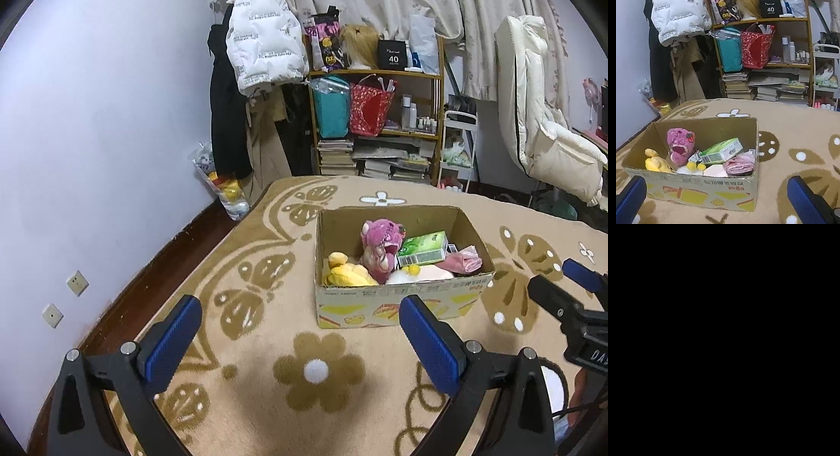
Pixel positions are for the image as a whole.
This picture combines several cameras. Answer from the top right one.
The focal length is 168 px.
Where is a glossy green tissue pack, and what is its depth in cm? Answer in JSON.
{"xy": [723, 151], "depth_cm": 29.9}
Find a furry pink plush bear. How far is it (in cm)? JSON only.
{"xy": [680, 145], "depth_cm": 31.1}
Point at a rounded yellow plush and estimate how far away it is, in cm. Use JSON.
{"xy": [656, 163], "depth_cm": 30.6}
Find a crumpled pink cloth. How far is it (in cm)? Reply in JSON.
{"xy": [740, 165], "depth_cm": 25.3}
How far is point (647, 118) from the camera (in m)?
1.433
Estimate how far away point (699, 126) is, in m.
0.365
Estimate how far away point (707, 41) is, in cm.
127.6
